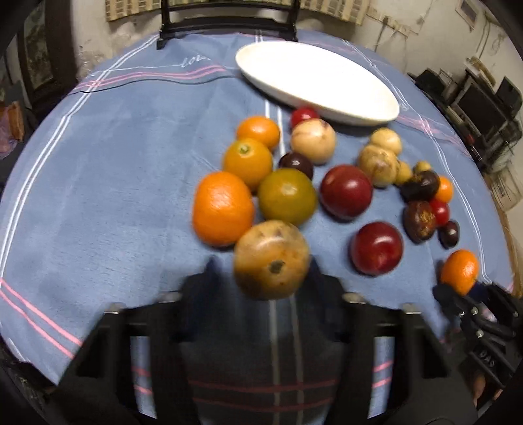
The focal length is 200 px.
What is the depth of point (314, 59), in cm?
30.1
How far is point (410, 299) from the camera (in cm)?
11.7
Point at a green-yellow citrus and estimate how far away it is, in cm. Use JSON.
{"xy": [288, 196], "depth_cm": 11.5}
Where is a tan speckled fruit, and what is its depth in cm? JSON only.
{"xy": [272, 259], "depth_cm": 9.9}
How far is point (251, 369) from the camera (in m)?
0.087
